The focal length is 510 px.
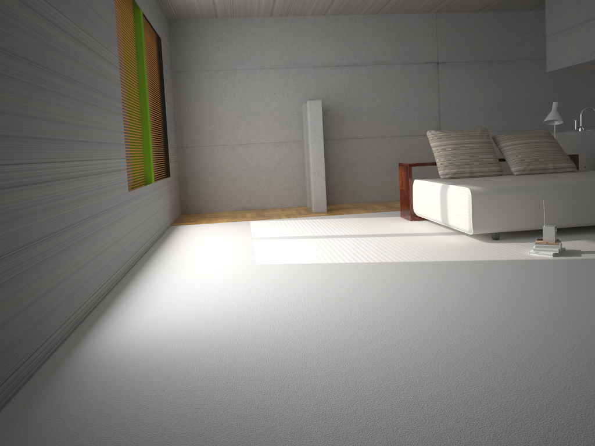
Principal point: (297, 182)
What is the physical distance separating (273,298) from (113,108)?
206 cm

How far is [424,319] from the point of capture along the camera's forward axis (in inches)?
111

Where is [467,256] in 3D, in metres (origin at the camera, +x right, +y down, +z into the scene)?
(1.41, 0.62, 4.26)

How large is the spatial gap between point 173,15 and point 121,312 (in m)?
5.94

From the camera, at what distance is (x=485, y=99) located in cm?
889

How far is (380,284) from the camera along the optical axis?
3568 millimetres

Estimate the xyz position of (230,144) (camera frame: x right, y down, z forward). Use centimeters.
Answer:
(-110, -61, 844)

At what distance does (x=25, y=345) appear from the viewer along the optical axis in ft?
7.44

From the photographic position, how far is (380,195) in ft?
28.8

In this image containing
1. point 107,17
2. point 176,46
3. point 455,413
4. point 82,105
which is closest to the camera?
point 455,413

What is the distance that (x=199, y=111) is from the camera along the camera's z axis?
835 centimetres

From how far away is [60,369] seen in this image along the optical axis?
7.83ft

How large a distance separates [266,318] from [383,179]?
6.09 meters

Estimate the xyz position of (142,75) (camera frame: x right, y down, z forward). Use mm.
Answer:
(-1725, -1185, 5702)

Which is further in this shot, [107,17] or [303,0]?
[303,0]

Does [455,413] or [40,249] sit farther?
[40,249]

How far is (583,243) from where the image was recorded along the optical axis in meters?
4.58

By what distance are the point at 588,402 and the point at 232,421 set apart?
50.7 inches

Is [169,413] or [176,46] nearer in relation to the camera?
[169,413]

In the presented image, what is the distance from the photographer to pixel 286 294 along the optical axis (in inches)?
135

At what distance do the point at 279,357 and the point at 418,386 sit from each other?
2.20 feet

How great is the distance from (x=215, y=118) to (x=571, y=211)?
17.8 ft

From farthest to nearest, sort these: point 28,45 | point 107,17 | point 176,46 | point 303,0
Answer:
point 176,46
point 303,0
point 107,17
point 28,45
